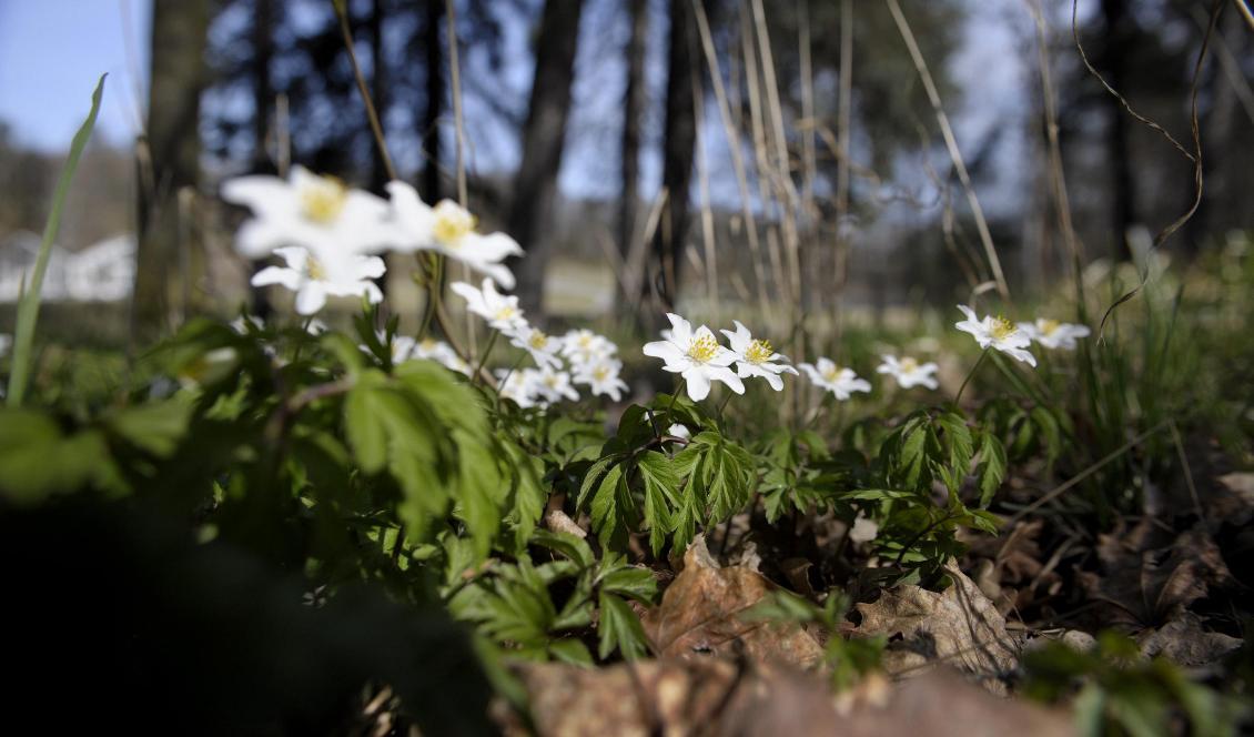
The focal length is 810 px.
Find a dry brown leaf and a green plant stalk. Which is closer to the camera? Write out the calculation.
Dry brown leaf: pixel (720, 613), depth ≈ 25.1 cm
Green plant stalk: pixel (42, 258), depth ≈ 22.1 cm
Comparison: 22.1 < 25.1
Answer: green plant stalk
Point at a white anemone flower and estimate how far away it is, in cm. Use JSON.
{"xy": [307, 214], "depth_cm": 17.0}
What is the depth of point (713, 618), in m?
0.250
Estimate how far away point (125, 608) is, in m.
0.162
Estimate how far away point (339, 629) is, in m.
0.162
